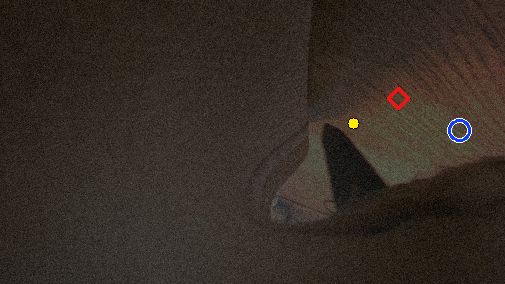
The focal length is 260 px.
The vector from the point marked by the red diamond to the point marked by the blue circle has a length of 6.1 cm.
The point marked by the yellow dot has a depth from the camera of 26.9 cm.
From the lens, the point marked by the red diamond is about 20.9 cm away.
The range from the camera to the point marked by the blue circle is 21.4 cm.
